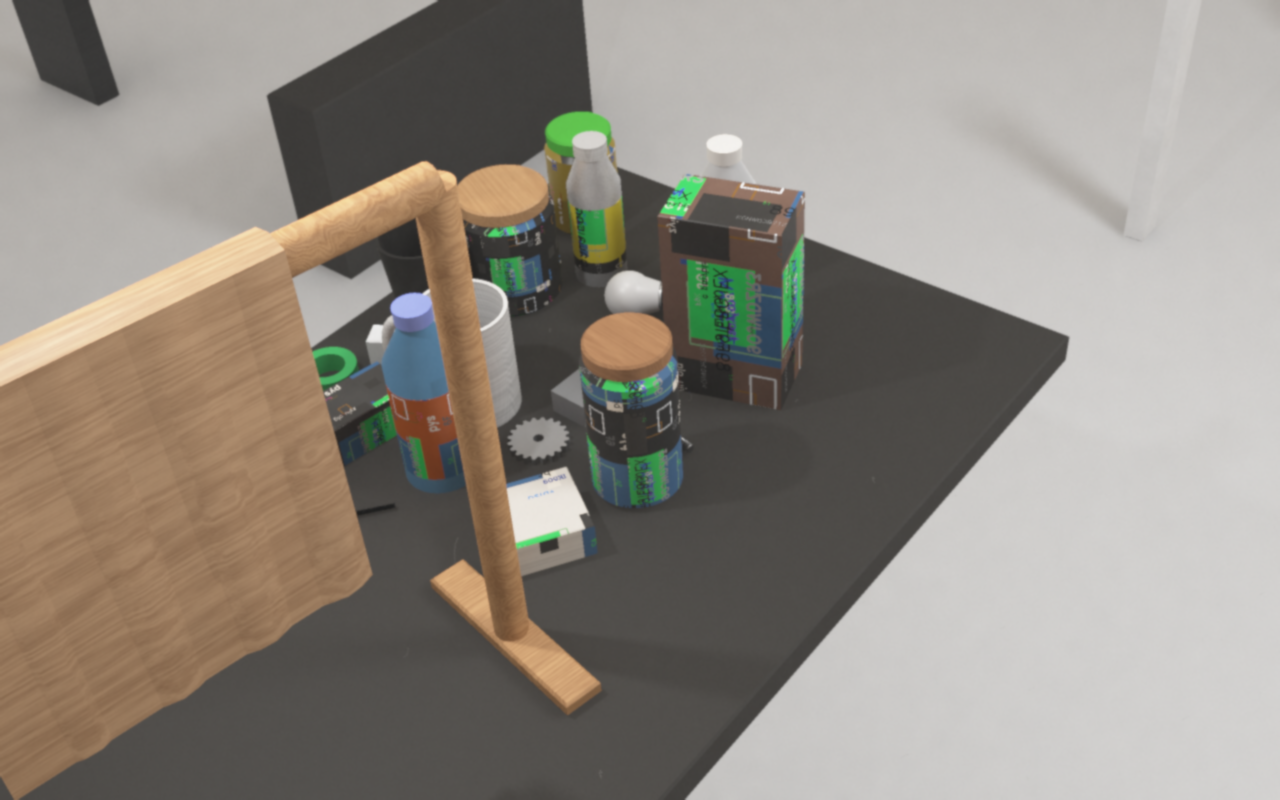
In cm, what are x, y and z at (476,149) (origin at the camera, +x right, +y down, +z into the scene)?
(-30.8, -47.3, 276.4)

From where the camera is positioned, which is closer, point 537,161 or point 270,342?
point 270,342

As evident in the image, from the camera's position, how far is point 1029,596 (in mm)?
1980

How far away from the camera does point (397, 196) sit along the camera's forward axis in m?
0.772

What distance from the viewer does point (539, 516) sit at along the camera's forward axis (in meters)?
1.092

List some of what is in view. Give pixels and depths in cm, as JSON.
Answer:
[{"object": "jar", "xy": [632, 409], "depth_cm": 106.2}, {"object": "bottle", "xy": [595, 212], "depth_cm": 130.4}]

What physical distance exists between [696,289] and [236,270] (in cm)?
50.4

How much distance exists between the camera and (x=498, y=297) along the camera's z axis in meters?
1.196

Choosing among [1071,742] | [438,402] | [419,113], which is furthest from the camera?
[419,113]

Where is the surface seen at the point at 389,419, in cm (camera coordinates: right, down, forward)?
(-20.6, 1.6, 120.2)

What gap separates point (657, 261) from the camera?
1.384 m

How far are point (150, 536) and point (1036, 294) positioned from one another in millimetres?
1973

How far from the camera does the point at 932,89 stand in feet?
9.922

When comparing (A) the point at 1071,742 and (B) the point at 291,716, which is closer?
(B) the point at 291,716

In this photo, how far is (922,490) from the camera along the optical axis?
113.3 cm

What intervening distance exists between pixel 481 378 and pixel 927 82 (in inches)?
93.28

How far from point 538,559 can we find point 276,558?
11.43 inches

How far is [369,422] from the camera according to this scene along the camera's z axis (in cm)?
118.8
